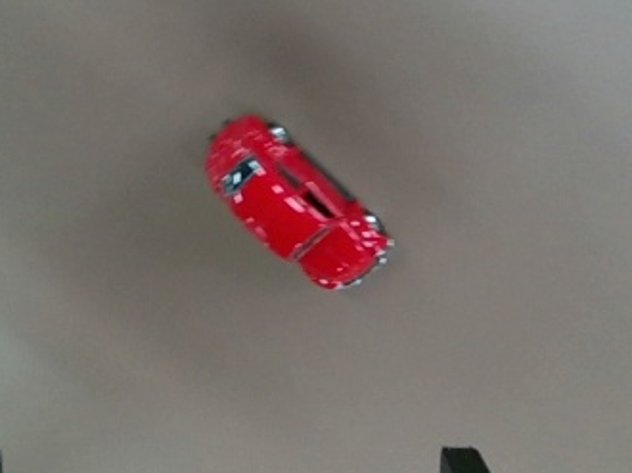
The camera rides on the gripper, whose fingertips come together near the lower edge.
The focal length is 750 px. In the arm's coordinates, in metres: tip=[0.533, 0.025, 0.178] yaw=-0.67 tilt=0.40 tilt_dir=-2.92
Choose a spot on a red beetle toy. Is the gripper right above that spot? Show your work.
Red beetle toy: pixel (295, 207)
Going straight down, the gripper lands at: (352, 166)
Offset right in the picture: about -0.017 m
Offset up in the picture: about -0.004 m
Picture right, in the arm's axes = (cos(yaw), sin(yaw)) = (cos(-0.67), sin(-0.67)) = (0.784, -0.621)
Picture up, in the arm's axes = (-sin(yaw), cos(yaw)) = (0.621, 0.784)
Move = offset right * picture right + offset up * picture up = -0.017 * (0.784, -0.621) + (-0.004) * (0.621, 0.784) = (-0.016, 0.007) m
Target = tip + move = (0.533, 0.025) + (-0.016, 0.007) = (0.517, 0.032) m
Distance to move = sqrt((-0.016)^2 + 0.007^2) = 0.017 m
Lined up (within 0.02 m)? 0.017 < 0.02, so yes
